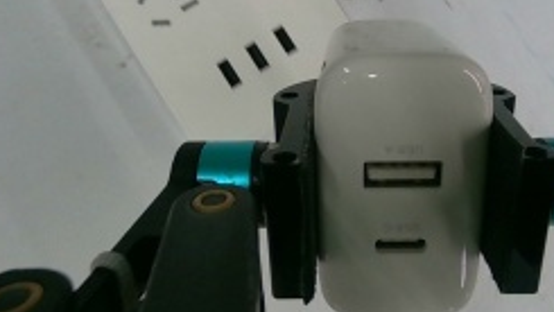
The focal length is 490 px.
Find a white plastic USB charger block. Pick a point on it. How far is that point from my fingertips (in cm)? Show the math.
Where the fingertips would meet: pixel (379, 150), depth: about 11.2 cm
White plastic USB charger block: pixel (403, 93), depth: about 8.8 cm
Forward = object depth - fingertip depth = 8.8 - 11.2 = -2.4 cm
Right of the fingertips: about 0.2 cm
Down from the fingertips: about -1.1 cm
Distance = sqrt(forward^2 + right^2 + down^2) = sqrt((-2.4)^2 + 0.2^2 + (-1.1)^2) = 2.6 cm
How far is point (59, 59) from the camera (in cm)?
23.0
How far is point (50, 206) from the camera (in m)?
0.225
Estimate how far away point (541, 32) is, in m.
0.262
